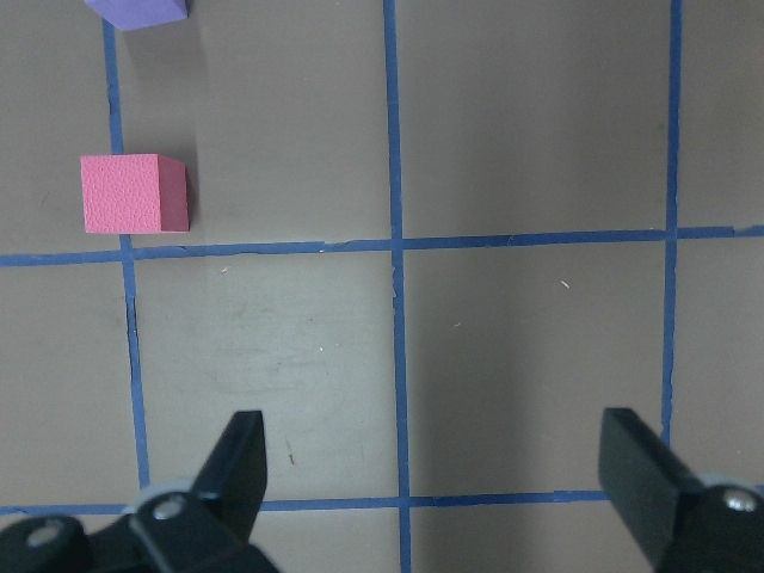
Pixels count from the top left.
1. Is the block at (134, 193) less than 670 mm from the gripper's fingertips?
yes
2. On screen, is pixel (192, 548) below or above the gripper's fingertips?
below
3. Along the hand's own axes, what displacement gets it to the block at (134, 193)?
215 mm to the left / 51 mm up / 279 mm forward
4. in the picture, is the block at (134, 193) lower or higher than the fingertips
higher
